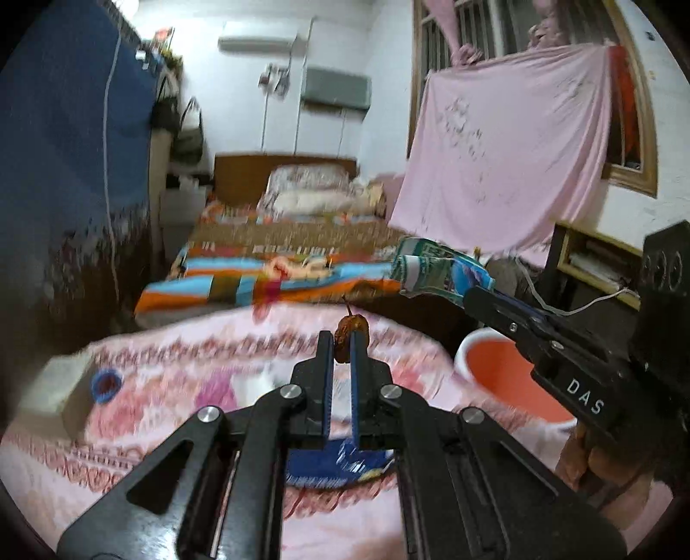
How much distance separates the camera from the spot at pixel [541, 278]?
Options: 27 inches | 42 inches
27 inches

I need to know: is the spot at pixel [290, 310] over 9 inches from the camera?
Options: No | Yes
Yes

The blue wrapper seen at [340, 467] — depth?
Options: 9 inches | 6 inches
6 inches

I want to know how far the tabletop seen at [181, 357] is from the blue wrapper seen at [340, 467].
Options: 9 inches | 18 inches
9 inches

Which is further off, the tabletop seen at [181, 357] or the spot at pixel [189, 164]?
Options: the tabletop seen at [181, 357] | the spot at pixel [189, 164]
the spot at pixel [189, 164]

